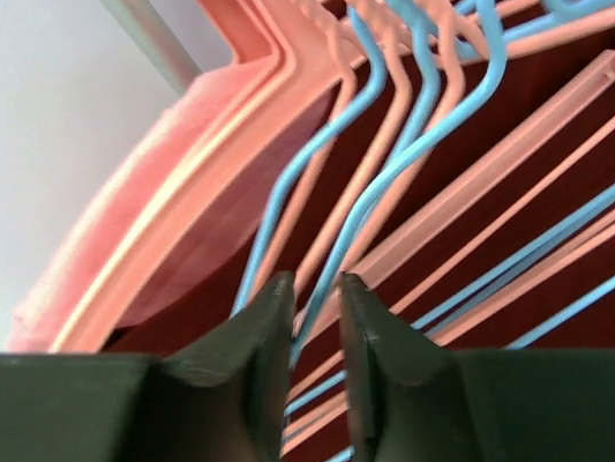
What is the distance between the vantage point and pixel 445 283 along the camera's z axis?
241mm

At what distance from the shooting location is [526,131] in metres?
0.218

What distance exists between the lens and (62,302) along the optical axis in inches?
7.94

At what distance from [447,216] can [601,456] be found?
7.98 inches

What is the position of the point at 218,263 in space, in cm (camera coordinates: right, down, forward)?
(-3.9, 1.4, 20.2)

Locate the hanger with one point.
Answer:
[359, 207]

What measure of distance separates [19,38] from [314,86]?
18.3cm

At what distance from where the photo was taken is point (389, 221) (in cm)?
22.4

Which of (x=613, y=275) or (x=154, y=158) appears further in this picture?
(x=613, y=275)

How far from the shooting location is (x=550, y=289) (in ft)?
0.926

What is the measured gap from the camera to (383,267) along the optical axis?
0.225 m

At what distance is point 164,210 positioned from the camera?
0.176 metres

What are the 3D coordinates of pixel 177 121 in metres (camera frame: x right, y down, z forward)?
(-0.054, -0.045, 0.189)

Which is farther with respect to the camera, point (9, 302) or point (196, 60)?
point (9, 302)

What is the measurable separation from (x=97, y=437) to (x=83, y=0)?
0.284 m

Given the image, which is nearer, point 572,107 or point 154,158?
point 154,158

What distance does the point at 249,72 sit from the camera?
0.181 m

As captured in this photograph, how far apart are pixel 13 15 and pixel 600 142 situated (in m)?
0.320
